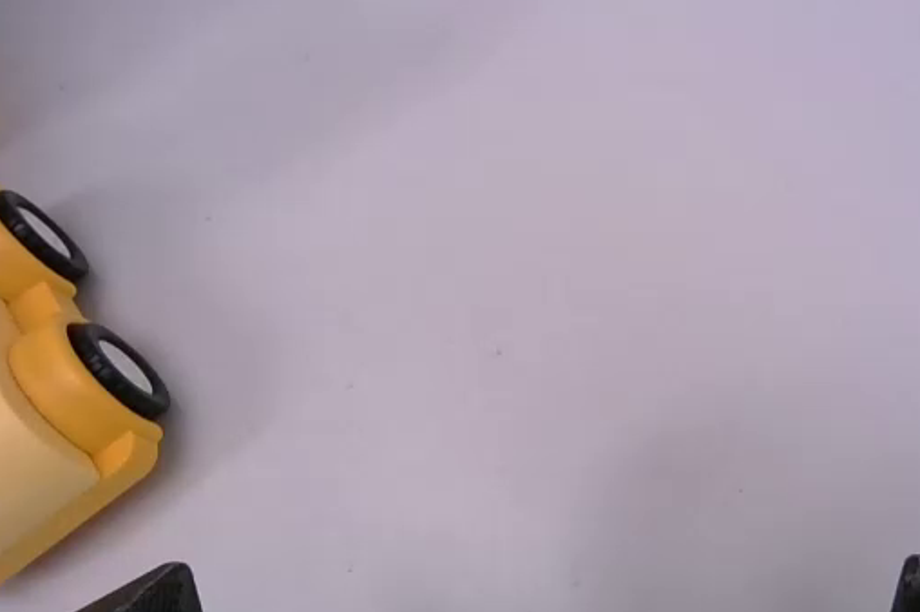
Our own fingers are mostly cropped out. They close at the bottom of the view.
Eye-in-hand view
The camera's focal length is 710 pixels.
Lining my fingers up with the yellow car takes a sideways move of 0.099m left.
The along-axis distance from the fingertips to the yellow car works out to 0.053m.
